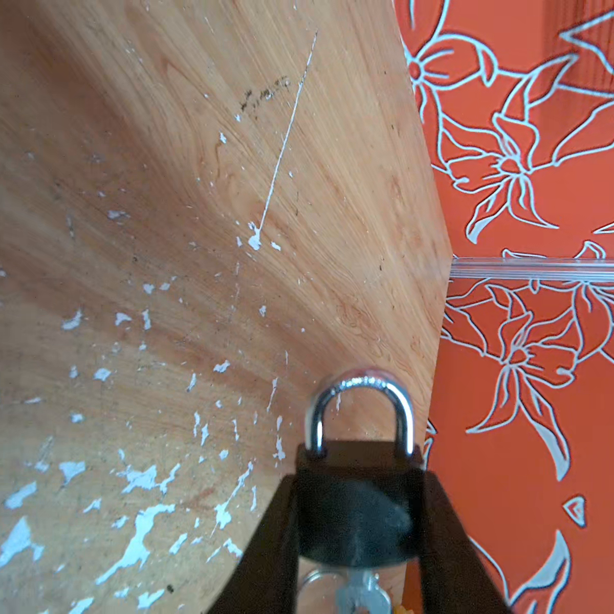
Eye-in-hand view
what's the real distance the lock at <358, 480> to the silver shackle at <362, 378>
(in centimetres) around 2.2 centimetres
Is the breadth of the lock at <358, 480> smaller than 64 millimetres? yes
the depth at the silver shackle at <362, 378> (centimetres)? around 8.2 centimetres
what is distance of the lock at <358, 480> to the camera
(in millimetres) around 81 millimetres
